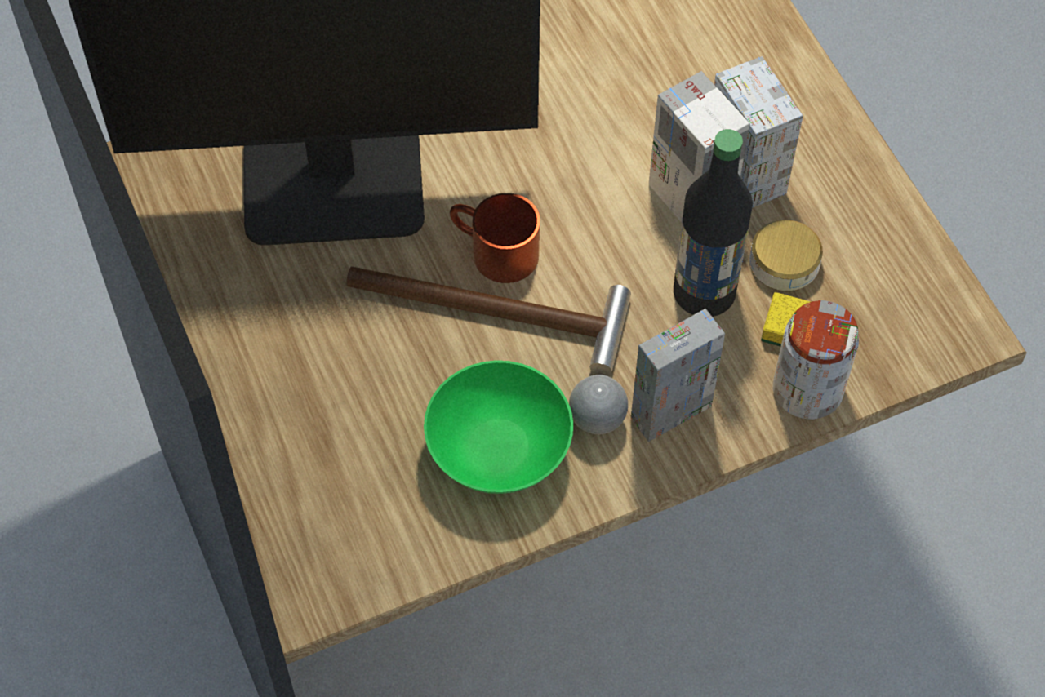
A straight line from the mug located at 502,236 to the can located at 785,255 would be 34 centimetres long.
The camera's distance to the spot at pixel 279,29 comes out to 213 centimetres.
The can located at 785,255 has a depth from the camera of 231 centimetres.
